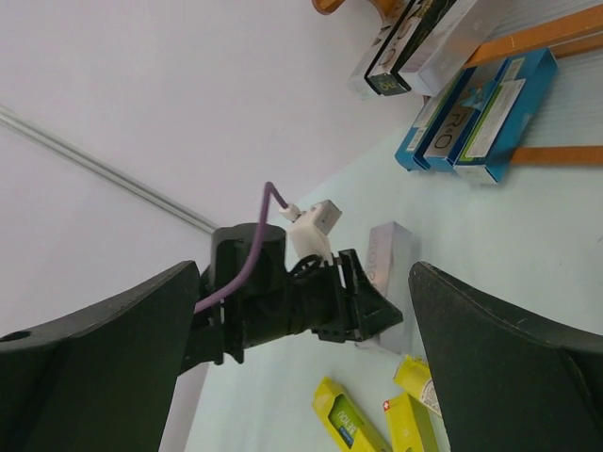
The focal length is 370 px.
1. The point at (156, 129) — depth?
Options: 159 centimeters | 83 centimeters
83 centimeters
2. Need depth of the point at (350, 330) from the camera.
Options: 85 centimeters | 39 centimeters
39 centimeters
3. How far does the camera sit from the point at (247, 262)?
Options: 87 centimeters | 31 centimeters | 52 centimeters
31 centimeters
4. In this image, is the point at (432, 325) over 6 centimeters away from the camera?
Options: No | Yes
Yes
